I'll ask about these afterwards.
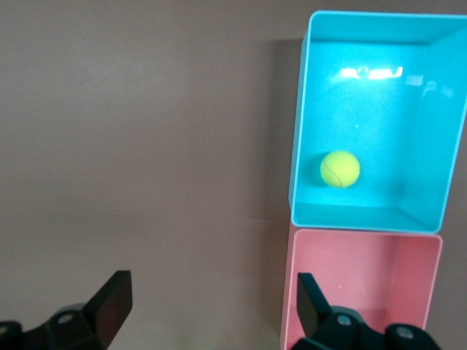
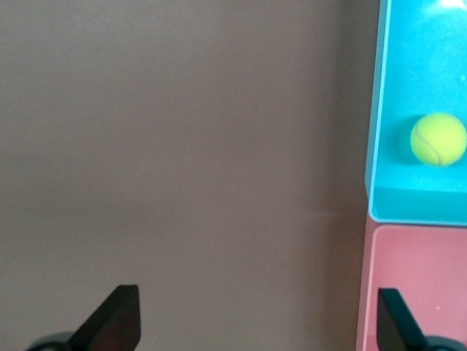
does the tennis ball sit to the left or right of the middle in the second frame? right
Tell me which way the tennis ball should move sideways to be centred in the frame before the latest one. left
